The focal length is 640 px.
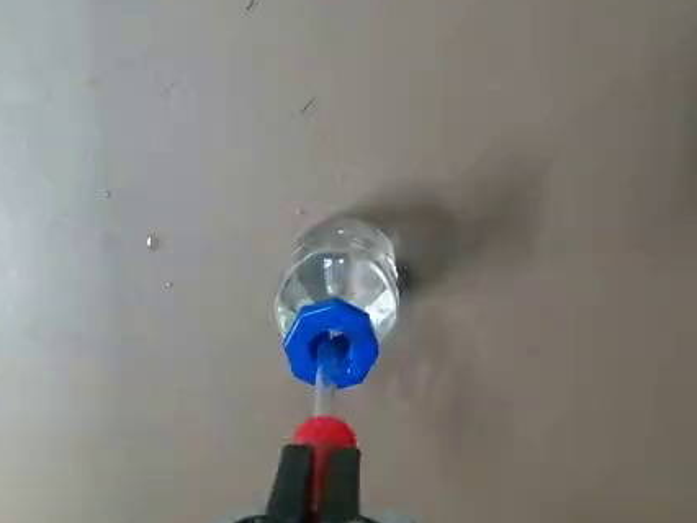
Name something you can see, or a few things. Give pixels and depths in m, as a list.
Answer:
- dropper bottle [337,299]: 0.245 m

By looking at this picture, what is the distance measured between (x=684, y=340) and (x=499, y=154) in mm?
154

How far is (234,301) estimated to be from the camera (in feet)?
1.161

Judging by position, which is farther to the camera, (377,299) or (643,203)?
(643,203)

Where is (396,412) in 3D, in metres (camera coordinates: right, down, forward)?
(0.028, 0.089, 0.374)

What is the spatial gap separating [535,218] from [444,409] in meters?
0.124

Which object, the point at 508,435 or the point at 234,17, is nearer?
the point at 234,17

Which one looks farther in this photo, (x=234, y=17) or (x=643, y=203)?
(x=643, y=203)

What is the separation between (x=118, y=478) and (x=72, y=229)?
16.0 centimetres

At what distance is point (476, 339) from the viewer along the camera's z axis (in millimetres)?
357

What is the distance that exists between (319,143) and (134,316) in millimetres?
144

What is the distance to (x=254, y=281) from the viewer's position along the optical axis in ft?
1.148

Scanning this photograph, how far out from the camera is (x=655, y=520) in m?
0.394

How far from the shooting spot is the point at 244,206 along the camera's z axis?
33.6 cm

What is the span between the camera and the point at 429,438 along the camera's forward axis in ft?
1.243

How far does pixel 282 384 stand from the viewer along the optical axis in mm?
370

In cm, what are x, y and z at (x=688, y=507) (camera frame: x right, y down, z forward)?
(21.2, 15.4, 39.1)

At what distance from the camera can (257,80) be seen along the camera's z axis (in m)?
0.315
